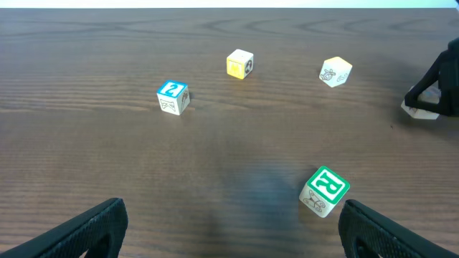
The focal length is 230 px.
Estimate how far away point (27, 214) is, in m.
0.22
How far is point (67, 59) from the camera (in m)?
0.39
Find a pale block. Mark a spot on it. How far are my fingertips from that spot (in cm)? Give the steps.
Where the fingertips would meet: pixel (229, 211), depth ≈ 9.5 cm
Pale block: pixel (335, 72), depth ≈ 33.1 cm
Ahead = object depth - fingertip depth = 33.1 - 9.5 = 23.6 cm
Right of the fingertips ≈ 14.9 cm
Down from the fingertips ≈ -11.6 cm
Straight-line distance = √(ahead² + right² + down²) = √(23.6² + 14.9² + (-11.6)²) = 30.2 cm
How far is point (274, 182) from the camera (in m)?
0.24
